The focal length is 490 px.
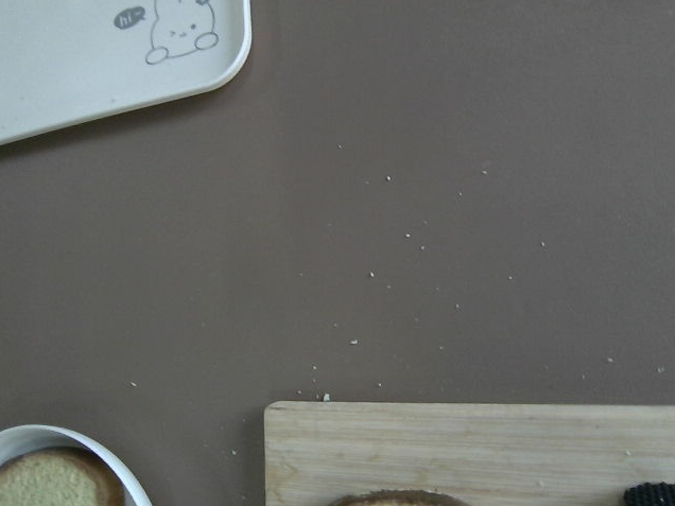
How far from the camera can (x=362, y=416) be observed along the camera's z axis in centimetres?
26.5

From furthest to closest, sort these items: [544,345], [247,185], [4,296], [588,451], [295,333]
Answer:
1. [4,296]
2. [247,185]
3. [295,333]
4. [544,345]
5. [588,451]

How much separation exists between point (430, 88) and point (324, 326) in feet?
0.51

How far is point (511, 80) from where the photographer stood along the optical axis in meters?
0.28

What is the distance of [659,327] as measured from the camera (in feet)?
0.79

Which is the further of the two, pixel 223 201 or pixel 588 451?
pixel 223 201

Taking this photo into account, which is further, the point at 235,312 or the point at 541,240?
the point at 235,312

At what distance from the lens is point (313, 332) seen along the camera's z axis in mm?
298

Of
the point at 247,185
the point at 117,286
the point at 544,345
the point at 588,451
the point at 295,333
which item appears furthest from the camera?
the point at 117,286

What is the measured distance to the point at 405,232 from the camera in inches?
11.30

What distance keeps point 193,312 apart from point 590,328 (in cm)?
23.7

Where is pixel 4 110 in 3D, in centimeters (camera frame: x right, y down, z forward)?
(-27.3, -11.7, 40.1)

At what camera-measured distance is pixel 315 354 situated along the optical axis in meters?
0.30

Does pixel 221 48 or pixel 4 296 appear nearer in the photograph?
pixel 221 48

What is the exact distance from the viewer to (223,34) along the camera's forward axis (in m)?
0.34

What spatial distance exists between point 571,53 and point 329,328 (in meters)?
0.21

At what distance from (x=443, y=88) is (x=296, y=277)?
144 mm

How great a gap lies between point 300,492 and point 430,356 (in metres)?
0.10

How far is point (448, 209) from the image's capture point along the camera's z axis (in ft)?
0.92

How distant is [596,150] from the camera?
0.26m

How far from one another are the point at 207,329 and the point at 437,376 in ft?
0.49

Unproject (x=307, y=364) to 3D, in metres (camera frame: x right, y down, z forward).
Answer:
(-0.018, 0.067, 0.297)

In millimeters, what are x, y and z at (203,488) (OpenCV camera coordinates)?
(-84, 148, 309)
